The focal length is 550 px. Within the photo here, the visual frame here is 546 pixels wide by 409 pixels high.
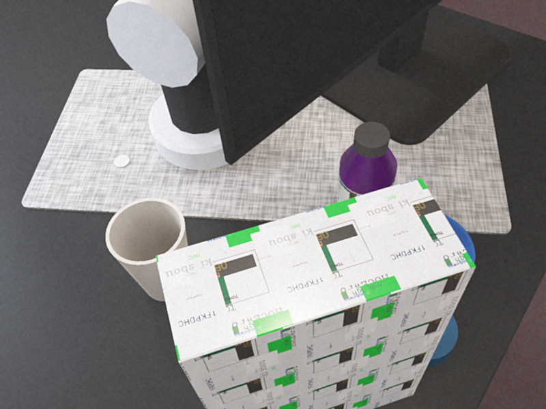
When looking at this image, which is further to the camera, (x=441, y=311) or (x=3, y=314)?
(x=3, y=314)

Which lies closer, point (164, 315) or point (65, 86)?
point (164, 315)

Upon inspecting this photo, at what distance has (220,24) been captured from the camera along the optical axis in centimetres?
39.8

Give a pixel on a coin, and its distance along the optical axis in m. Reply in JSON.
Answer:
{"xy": [121, 161], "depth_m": 0.632}

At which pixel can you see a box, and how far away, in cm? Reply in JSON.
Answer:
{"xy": [318, 304], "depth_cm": 27.6}

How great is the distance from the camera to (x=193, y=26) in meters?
0.473

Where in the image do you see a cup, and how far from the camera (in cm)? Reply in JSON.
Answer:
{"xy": [146, 239], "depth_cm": 52.3}

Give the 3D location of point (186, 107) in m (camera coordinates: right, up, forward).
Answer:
(-0.090, 0.101, 0.571)

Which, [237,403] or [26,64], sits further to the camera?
[26,64]

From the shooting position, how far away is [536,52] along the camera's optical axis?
704 millimetres

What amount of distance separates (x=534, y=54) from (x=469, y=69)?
0.099 meters

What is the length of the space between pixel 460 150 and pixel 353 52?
0.168 m

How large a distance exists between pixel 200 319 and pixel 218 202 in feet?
1.060

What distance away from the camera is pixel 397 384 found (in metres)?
0.423

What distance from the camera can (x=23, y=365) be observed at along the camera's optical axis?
1.646ft

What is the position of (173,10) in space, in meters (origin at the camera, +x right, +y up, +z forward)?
(-0.084, 0.163, 0.462)

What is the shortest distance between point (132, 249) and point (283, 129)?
0.780 feet

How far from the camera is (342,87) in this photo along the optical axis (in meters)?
0.669

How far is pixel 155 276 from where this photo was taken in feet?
1.559

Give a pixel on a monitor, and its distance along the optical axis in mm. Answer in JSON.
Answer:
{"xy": [323, 46], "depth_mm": 512}

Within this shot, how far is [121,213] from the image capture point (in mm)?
484
